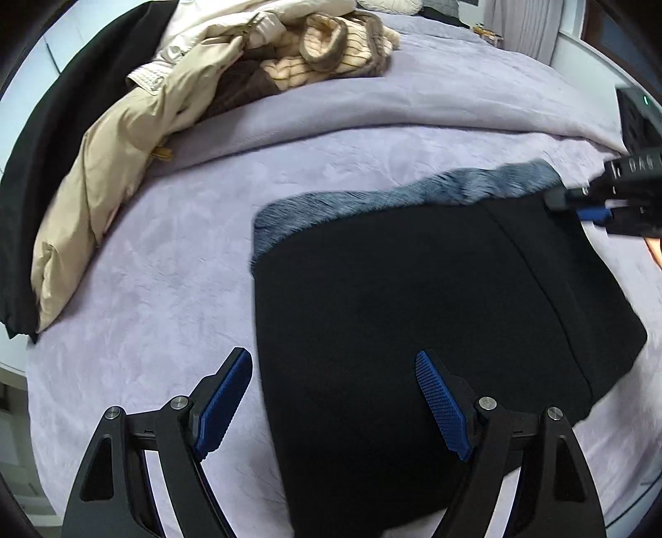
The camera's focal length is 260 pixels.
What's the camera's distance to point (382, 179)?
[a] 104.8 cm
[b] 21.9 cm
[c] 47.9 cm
b
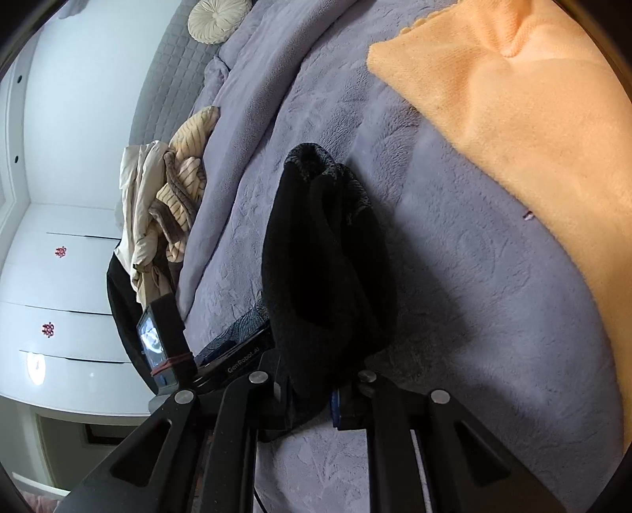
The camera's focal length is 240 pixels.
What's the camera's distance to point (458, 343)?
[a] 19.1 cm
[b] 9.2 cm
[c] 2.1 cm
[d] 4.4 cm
b
